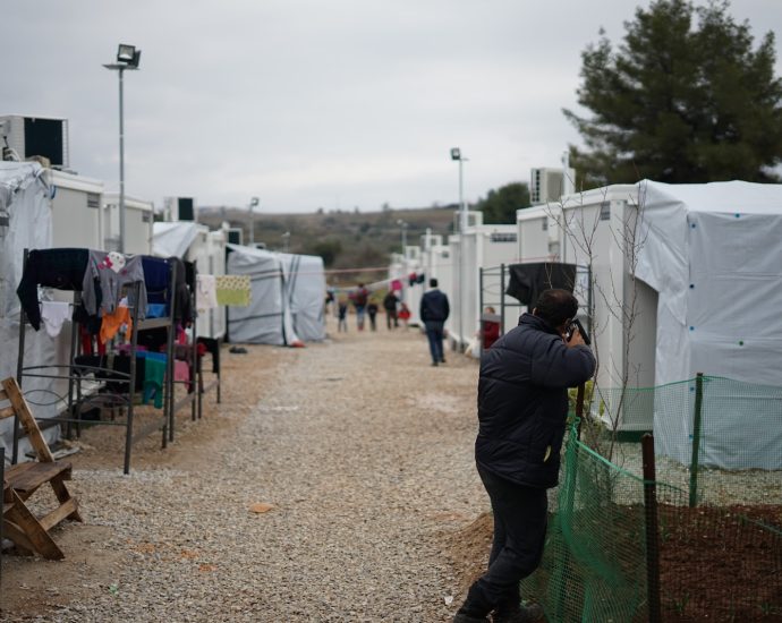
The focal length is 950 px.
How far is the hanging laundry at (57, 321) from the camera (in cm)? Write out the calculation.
Endpoints: (53, 300), (53, 338)
Actual span ≈ 34.3 cm
Span in the image = 338 - 300 = 38 px
Distance from the camera = focal length × actual span / span in the image = 950 × 34.3 / 38 = 857.5 cm
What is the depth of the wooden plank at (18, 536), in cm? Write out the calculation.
Endpoints: (4, 519), (4, 551)
Actual span ≈ 19.7 cm
Span in the image = 551 - 519 = 32 px
Distance from the camera = focal length × actual span / span in the image = 950 × 19.7 / 32 = 584.8 cm
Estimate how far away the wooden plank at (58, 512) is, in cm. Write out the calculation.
Endpoints: (38, 521), (78, 508)
Actual span ≈ 27.4 cm
Span in the image = √((78 - 38)² + (521 - 508)²) = 42 px
Distance from the camera = focal length × actual span / span in the image = 950 × 27.4 / 42 = 619.8 cm
